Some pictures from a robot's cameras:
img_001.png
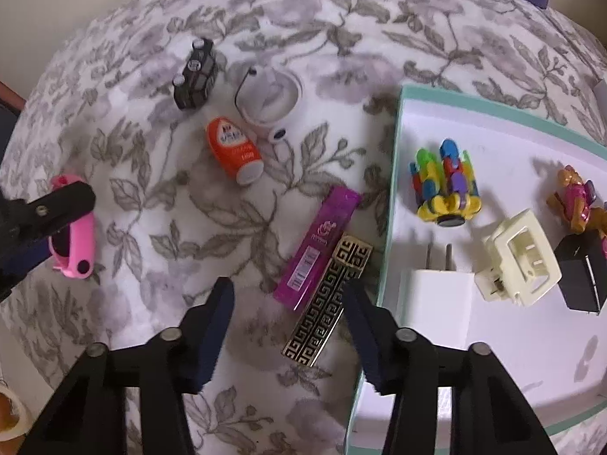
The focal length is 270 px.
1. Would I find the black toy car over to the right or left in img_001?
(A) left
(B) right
(A) left
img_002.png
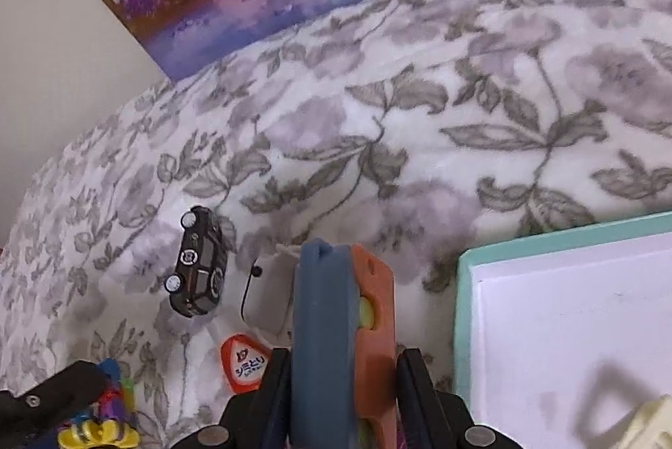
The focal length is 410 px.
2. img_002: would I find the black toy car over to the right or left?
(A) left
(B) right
(A) left
